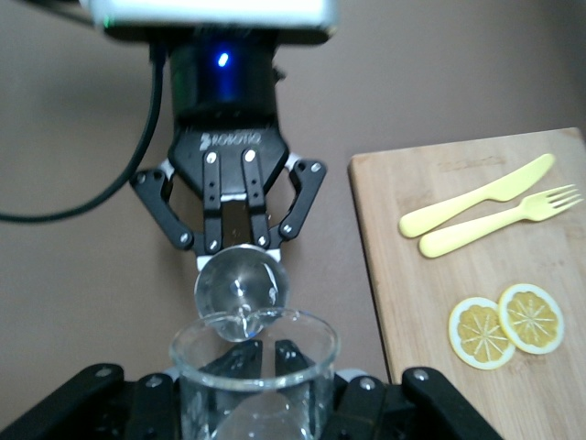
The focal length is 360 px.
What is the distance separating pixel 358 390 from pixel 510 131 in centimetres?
37.5

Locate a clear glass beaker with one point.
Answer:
[254,368]

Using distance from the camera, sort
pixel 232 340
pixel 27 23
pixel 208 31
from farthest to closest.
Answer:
pixel 27 23
pixel 208 31
pixel 232 340

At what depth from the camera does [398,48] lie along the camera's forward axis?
1.350 ft

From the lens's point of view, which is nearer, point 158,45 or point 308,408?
point 308,408

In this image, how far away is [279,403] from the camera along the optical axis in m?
0.10

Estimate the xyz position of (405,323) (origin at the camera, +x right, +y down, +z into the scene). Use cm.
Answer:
(9.5, 8.8, 30.7)

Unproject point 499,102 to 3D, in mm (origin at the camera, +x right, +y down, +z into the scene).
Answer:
(226, -132, 390)

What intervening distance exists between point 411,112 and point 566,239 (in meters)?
0.20

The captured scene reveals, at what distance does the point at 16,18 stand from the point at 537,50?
2.035 feet

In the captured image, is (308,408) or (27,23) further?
(27,23)

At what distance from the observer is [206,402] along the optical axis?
0.09 m

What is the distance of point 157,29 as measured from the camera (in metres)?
0.17

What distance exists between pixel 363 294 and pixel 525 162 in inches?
8.18

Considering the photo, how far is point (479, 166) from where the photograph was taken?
0.35 m

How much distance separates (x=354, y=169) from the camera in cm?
34.9

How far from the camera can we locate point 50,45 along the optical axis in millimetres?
415

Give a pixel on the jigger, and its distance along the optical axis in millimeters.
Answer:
(240, 287), 187 millimeters

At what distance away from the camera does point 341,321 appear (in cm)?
32.5
